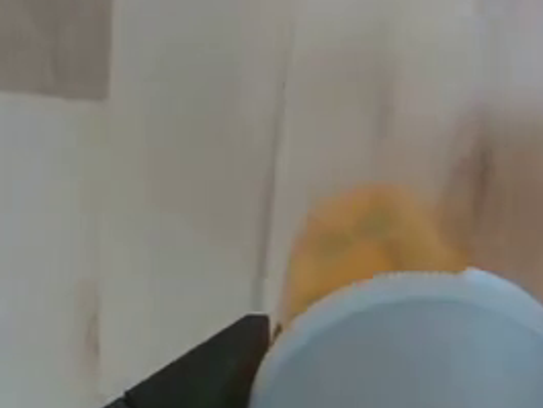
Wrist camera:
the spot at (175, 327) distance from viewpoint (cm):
18.5
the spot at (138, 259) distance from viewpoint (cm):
18.2
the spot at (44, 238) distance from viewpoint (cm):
18.3
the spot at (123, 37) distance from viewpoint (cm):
17.0
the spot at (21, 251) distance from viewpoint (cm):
18.4
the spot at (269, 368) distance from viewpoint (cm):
8.1
